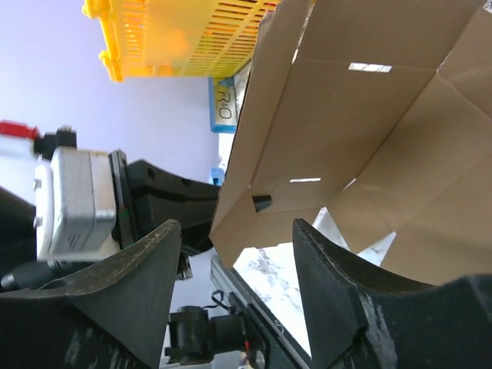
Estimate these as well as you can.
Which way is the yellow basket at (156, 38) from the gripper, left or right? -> left
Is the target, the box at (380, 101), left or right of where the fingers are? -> right
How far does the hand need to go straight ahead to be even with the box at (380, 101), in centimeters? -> 10
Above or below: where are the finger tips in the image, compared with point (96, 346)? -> above
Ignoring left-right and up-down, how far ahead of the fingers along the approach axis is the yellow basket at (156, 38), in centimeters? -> 34
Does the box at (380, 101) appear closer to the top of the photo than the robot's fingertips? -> yes
